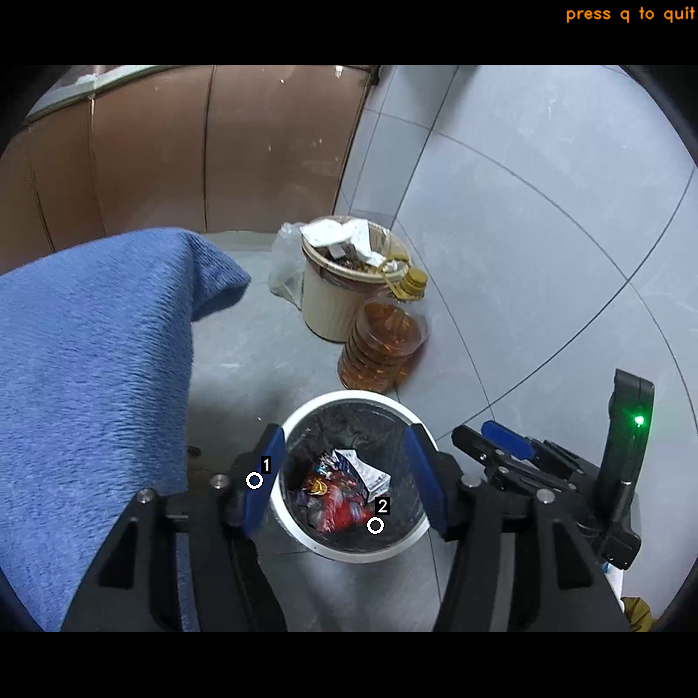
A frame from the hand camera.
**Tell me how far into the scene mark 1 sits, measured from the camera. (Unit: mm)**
About 79 millimeters

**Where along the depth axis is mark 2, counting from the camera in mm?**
About 368 millimeters

